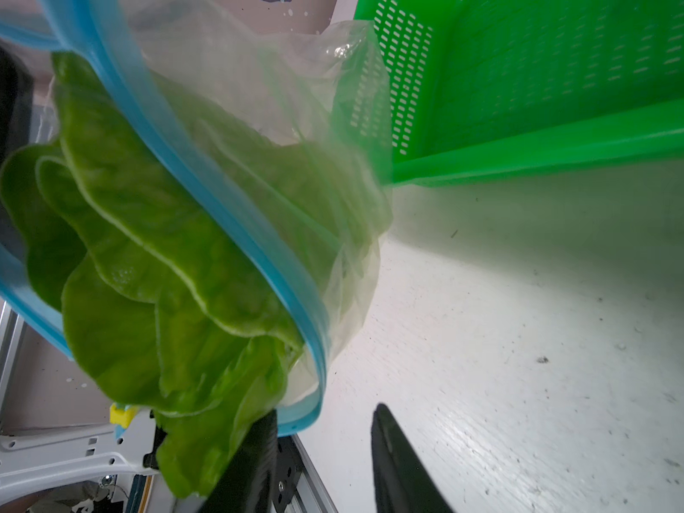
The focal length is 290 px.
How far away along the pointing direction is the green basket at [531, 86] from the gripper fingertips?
19.9 centimetres
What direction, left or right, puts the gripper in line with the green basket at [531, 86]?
right
